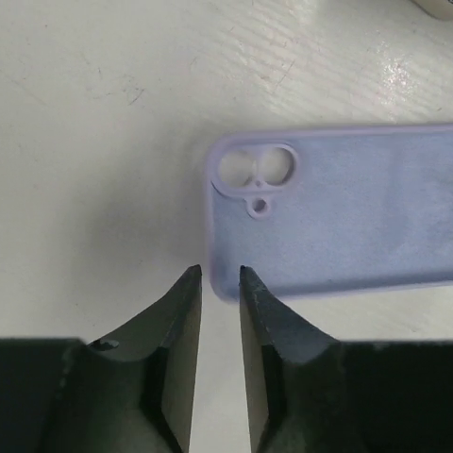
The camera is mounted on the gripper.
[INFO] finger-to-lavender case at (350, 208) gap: 7.5 centimetres
